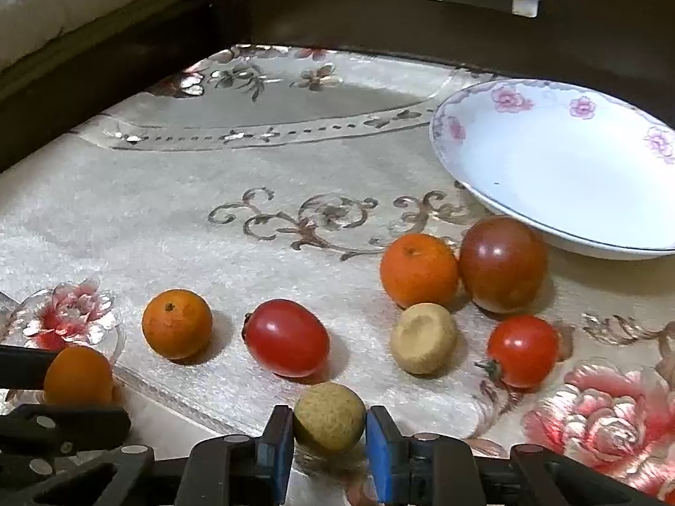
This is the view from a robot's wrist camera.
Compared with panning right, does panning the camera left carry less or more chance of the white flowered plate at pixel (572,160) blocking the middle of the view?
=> less
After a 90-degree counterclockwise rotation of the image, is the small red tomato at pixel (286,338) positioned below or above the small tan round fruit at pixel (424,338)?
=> below
